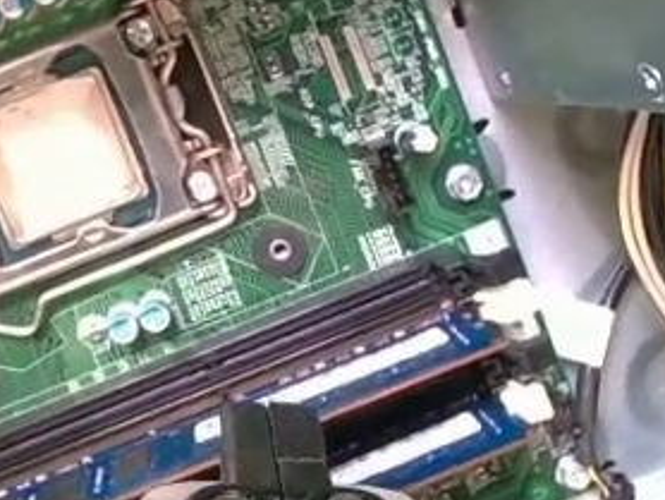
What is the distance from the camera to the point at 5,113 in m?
0.191

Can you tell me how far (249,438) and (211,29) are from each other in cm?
9.3

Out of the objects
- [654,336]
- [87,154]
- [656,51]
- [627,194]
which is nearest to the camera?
[656,51]

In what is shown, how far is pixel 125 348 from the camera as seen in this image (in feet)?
0.690

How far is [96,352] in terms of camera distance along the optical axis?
0.209 meters

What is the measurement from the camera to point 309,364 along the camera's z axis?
0.208 m

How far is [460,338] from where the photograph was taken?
199 millimetres

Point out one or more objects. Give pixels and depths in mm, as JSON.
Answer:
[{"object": "processor", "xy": [53, 156], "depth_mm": 194}]

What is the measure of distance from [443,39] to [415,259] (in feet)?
0.166

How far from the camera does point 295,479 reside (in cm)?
13.9

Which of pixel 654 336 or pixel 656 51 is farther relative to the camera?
pixel 654 336

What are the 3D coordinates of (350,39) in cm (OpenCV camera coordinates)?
(0.4, -4.6, 20.7)

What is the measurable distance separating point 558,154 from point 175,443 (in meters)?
0.110

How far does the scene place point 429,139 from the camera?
0.202 m

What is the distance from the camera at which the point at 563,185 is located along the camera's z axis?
0.231m

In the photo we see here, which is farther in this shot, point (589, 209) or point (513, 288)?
point (589, 209)

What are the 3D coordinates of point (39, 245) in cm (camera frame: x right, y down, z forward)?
(-6.3, -0.1, 19.8)

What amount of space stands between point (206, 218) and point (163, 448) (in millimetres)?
49
